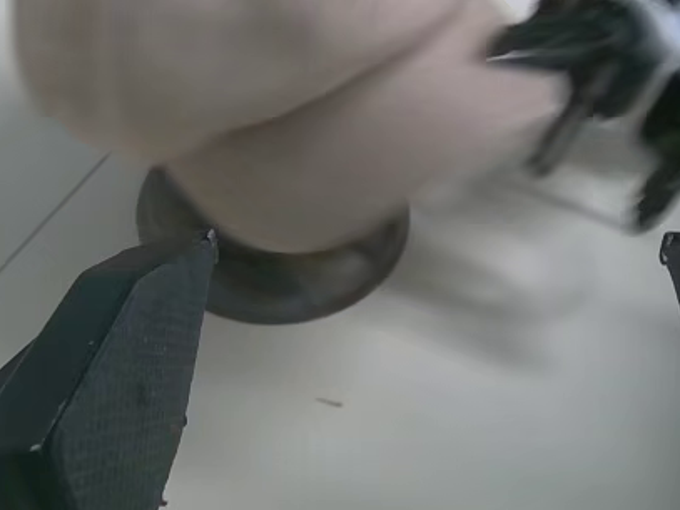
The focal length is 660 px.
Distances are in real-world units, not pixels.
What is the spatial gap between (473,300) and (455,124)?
0.17m

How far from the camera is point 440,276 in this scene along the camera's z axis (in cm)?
38.5

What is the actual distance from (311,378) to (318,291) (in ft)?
0.16

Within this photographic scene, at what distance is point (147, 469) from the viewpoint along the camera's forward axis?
0.255 feet

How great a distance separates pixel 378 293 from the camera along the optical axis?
1.237 ft

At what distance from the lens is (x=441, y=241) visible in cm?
39.9

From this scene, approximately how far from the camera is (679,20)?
0.28 m

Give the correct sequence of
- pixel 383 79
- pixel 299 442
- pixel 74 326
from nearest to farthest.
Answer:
pixel 74 326 → pixel 383 79 → pixel 299 442

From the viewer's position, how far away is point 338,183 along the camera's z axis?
0.768 ft

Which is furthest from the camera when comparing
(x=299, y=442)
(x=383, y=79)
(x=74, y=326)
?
(x=299, y=442)

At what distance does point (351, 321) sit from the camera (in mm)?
365

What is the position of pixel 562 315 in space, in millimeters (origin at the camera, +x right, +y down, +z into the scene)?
(127, 34, 373)

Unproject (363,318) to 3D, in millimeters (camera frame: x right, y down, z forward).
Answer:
(13, 34, 367)

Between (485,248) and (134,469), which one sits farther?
(485,248)

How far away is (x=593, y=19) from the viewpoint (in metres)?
0.25

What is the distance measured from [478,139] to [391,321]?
165mm

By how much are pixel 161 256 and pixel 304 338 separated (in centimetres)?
27.6

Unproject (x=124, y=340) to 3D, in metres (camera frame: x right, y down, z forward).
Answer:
(-0.023, 0.009, 0.072)

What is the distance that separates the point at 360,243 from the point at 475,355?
0.09 m

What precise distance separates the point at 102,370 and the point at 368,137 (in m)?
0.17

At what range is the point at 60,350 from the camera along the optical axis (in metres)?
0.07

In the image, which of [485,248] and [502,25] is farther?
[485,248]

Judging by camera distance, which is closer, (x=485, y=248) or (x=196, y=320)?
(x=196, y=320)
